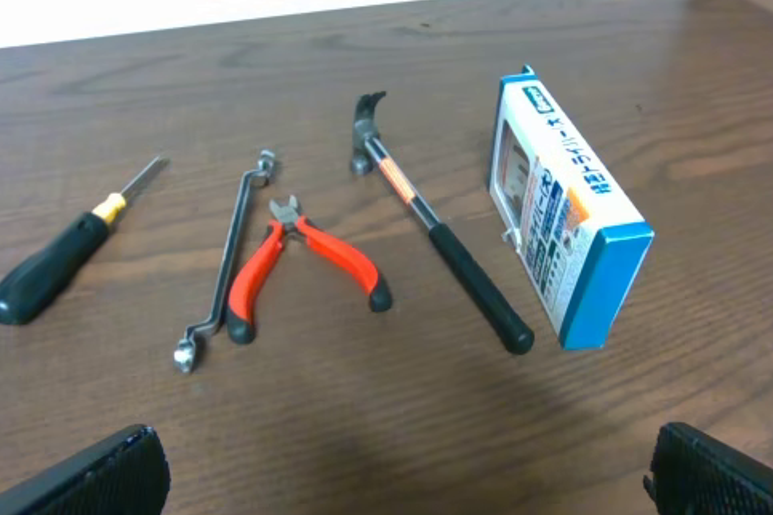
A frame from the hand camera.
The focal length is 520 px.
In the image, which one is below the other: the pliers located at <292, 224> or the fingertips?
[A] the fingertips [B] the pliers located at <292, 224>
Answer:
A
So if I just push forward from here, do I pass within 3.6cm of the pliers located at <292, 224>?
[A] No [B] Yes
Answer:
A
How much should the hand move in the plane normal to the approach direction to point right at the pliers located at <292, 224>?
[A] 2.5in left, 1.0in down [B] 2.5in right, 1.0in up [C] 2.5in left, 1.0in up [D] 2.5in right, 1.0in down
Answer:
A
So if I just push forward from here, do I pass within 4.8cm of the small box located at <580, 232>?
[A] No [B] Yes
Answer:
A
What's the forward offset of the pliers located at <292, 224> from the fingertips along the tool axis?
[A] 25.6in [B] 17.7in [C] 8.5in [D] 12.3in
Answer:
C
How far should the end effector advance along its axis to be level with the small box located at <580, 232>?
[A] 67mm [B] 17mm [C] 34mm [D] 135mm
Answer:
D
